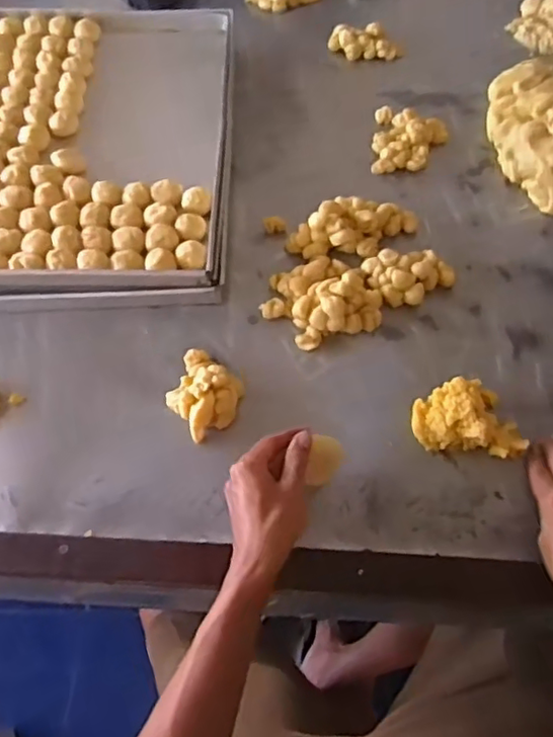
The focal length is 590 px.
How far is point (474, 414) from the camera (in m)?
0.561
